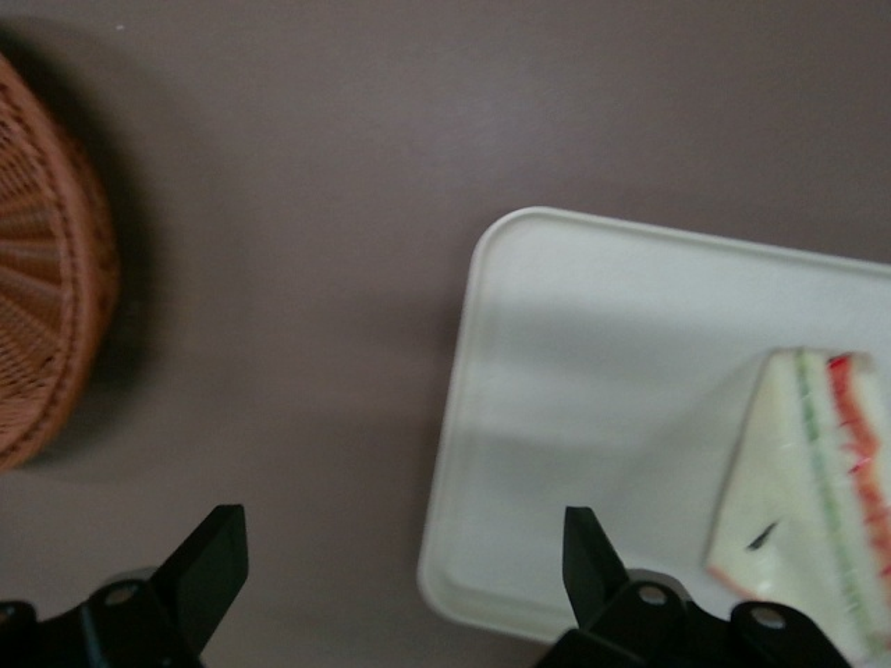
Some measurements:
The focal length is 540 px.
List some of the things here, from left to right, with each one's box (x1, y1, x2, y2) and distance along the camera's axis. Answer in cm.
1. brown wicker basket: [0, 57, 118, 470], 33.5 cm
2. white tray: [419, 209, 891, 642], 30.9 cm
3. sandwich: [706, 349, 891, 665], 31.4 cm

